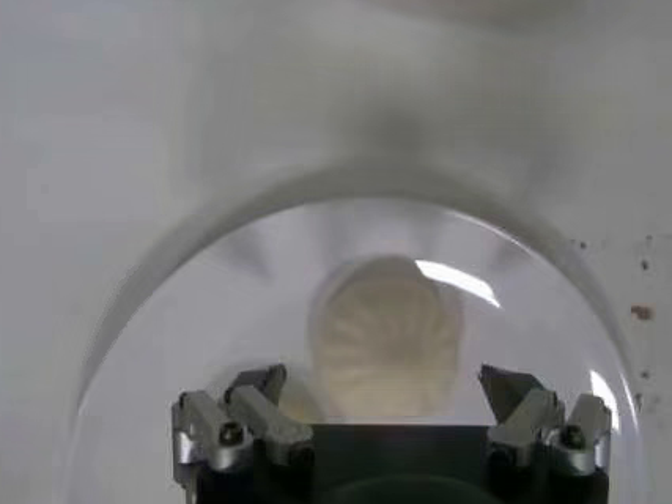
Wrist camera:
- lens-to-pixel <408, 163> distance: 29.5 cm.
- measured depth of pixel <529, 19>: 29.9 cm.
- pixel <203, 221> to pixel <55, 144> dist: 8.7 cm.
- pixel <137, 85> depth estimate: 28.5 cm.
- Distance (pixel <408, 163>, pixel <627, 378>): 17.8 cm.
